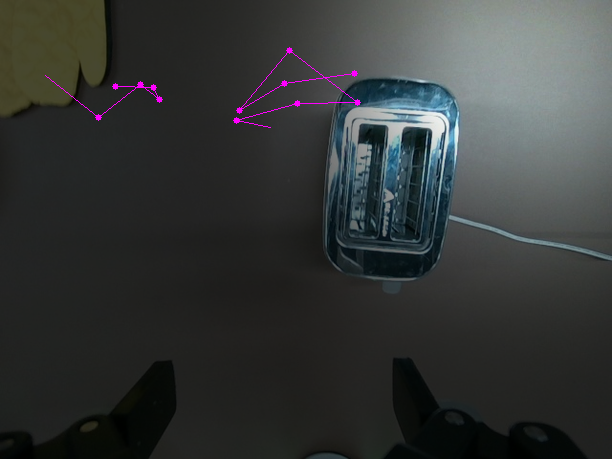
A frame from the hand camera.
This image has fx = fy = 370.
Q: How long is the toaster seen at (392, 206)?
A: 24.5 cm
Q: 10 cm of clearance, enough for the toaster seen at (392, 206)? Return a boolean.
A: false
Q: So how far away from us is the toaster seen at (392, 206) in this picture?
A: 45.7 cm
